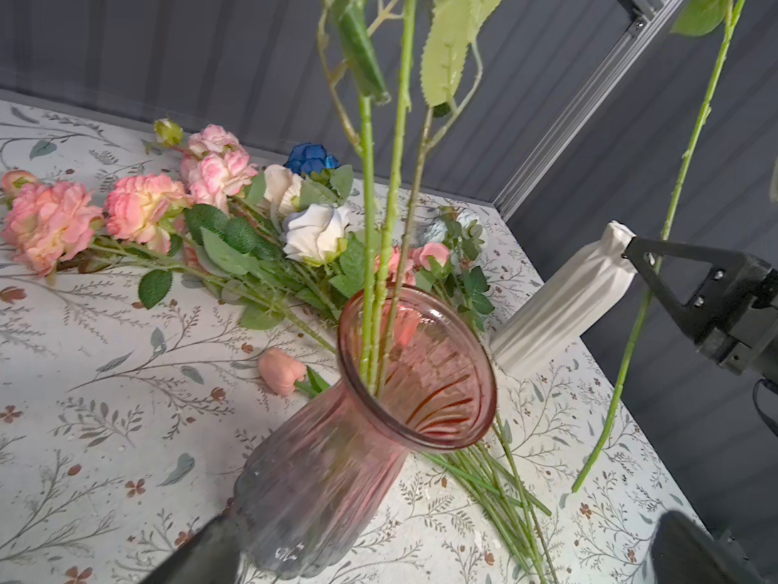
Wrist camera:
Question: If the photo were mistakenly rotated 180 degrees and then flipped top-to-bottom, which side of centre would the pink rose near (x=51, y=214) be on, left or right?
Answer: right

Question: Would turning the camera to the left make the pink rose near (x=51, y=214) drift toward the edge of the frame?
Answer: no

